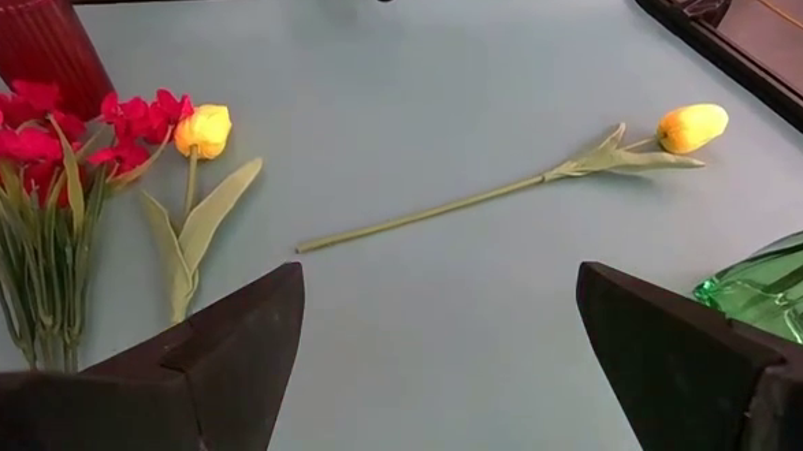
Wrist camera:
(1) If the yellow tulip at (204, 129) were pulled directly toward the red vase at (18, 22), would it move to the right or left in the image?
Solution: Left
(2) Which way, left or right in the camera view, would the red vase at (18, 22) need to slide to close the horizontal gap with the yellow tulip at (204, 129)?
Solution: Right
